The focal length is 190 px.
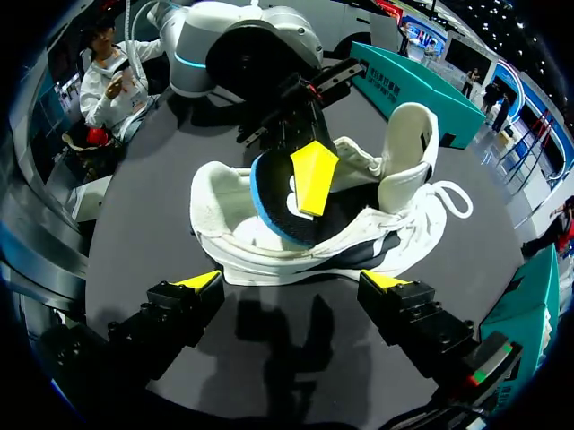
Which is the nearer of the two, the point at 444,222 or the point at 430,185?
the point at 430,185

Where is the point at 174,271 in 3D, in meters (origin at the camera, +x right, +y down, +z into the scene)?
(-0.138, 0.078, 0.184)

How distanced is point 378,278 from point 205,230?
0.107 m

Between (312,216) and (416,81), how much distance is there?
1.218 ft

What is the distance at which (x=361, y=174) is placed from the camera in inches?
5.94

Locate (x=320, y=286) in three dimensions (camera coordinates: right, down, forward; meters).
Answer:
(0.032, 0.086, 0.191)

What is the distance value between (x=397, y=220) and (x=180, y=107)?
502 mm

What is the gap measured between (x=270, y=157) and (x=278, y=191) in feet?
0.064

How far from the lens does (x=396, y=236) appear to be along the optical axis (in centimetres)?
15.5

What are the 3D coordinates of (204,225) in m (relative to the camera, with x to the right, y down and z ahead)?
(-0.056, 0.012, 0.113)

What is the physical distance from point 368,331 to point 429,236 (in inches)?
4.91

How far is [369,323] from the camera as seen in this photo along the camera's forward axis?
167 mm

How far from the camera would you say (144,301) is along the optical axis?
0.518ft

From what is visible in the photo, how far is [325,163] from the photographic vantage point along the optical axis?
4.20 inches

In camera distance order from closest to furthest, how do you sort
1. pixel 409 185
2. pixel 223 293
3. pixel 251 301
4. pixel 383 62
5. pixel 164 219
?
pixel 409 185 → pixel 223 293 → pixel 251 301 → pixel 164 219 → pixel 383 62

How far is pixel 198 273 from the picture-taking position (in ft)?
0.615

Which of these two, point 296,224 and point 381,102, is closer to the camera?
point 296,224

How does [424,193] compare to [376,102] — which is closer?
[424,193]

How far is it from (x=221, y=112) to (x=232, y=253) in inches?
13.64

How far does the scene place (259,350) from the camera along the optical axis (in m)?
0.150

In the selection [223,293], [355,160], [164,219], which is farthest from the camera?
[164,219]

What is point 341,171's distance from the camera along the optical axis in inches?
5.98

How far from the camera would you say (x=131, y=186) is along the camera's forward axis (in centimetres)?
24.1
